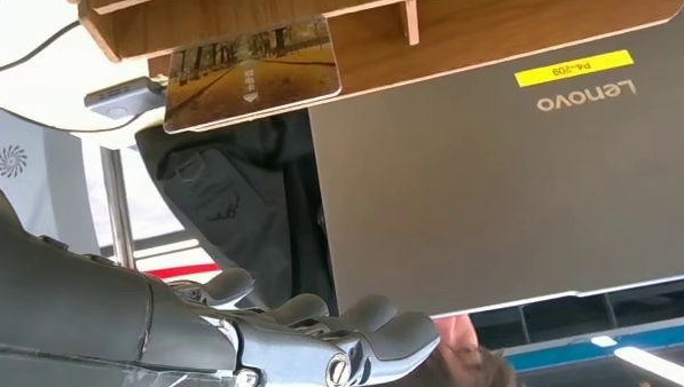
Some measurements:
The range from the camera to the spot at pixel 354,249 is three hundred two millimetres.
The camera depth at the grey laptop lid @ 558,179 is three hundred six millimetres.
Depth comparison of the dark-jacketed person @ 227,200 and the spot at pixel 434,246: the farther is the dark-jacketed person @ 227,200.
Of the spot at pixel 658,37 and the spot at pixel 492,38, the more distant from the viewpoint is the spot at pixel 658,37.
The vector from the dark-jacketed person @ 227,200 to the grey laptop lid @ 558,179 has a length of three hundred sixty-two millimetres.
From where the picture was taken, the spot at pixel 600,4 is about one hundred eighty-three millimetres away.
The spot at pixel 578,2 has a depth from the camera of one hundred eighty-three millimetres.
The spot at pixel 637,50 sits three hundred thirty-six millimetres from the camera.
